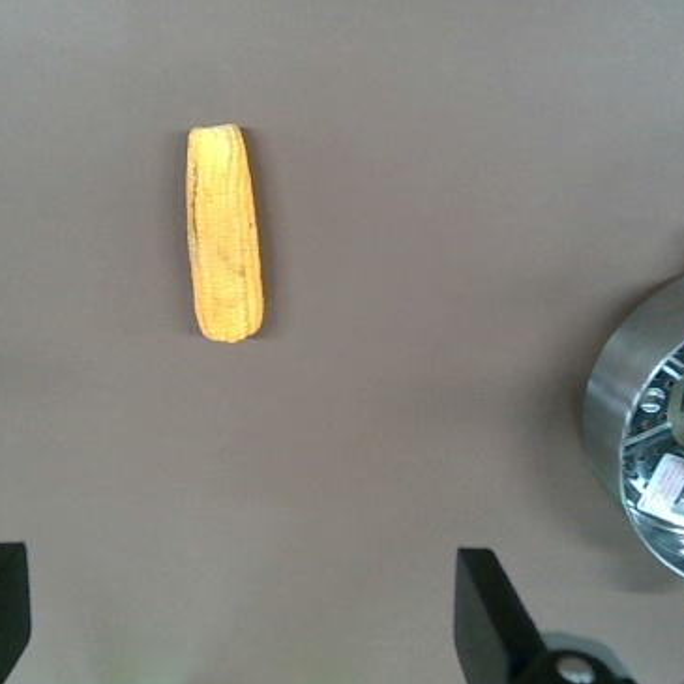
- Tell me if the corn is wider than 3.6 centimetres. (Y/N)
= Y
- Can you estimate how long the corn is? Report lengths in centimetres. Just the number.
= 14.9
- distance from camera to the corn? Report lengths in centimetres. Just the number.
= 49.4
